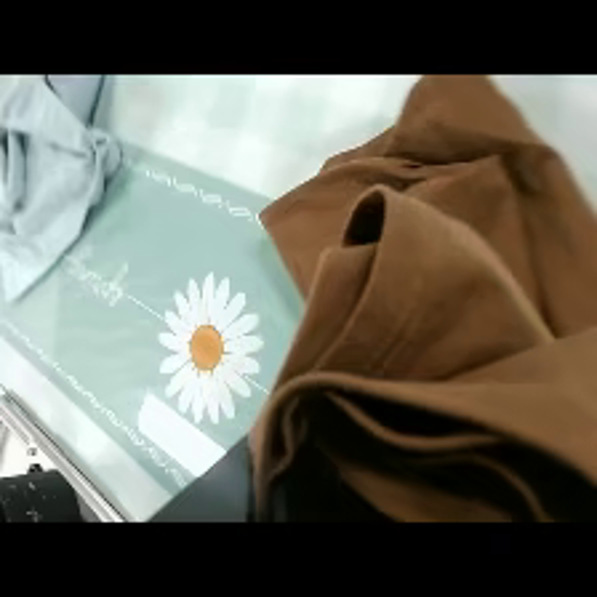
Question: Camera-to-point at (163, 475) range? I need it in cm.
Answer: 54.5

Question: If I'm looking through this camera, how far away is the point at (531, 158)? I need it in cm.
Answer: 33.5

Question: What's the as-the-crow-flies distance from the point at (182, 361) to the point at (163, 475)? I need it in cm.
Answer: 10.6

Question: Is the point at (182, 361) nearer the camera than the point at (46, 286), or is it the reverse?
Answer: point at (182, 361)

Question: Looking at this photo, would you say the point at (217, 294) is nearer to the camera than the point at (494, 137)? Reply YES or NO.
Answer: NO

